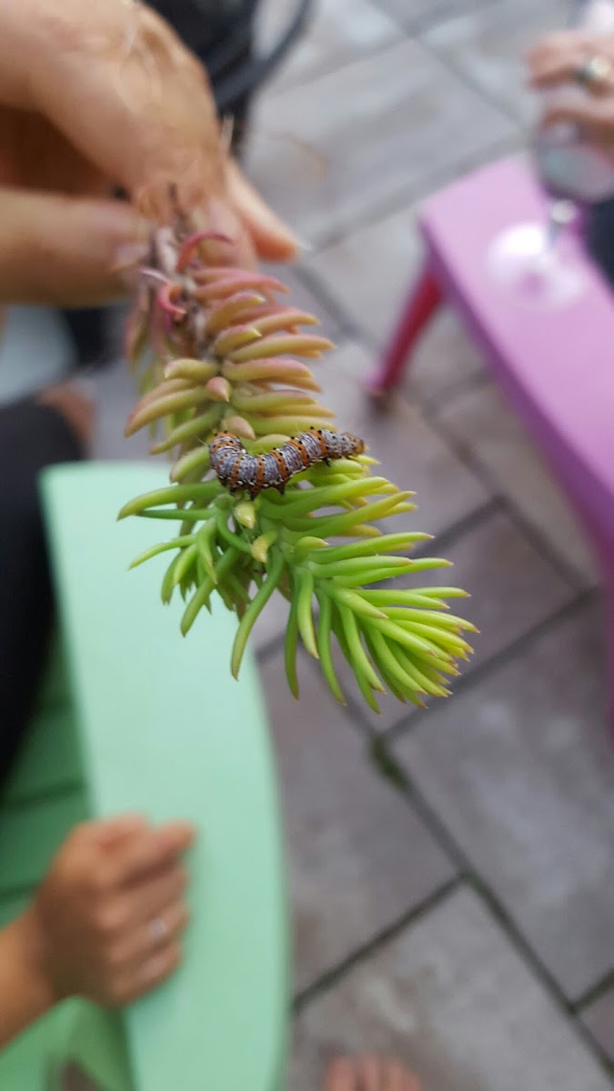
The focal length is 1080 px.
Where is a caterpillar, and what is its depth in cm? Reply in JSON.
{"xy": [276, 458], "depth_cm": 19.8}
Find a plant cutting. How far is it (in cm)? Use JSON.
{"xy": [273, 482], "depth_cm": 19.8}
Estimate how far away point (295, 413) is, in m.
0.203
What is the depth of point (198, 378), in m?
0.206
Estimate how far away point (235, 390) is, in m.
0.207
